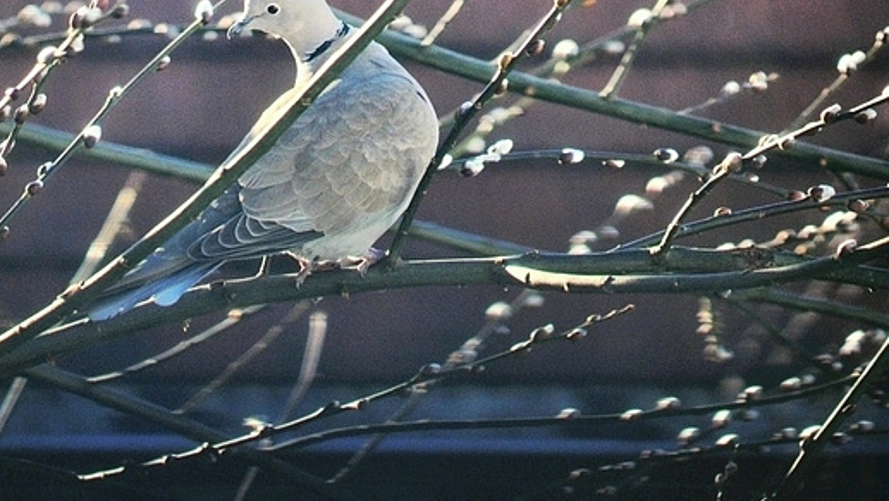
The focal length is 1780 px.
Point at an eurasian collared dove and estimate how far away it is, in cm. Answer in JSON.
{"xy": [305, 160], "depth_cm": 100.8}
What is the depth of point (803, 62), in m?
1.312
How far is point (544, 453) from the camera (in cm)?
130.3
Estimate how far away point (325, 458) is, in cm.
131.2
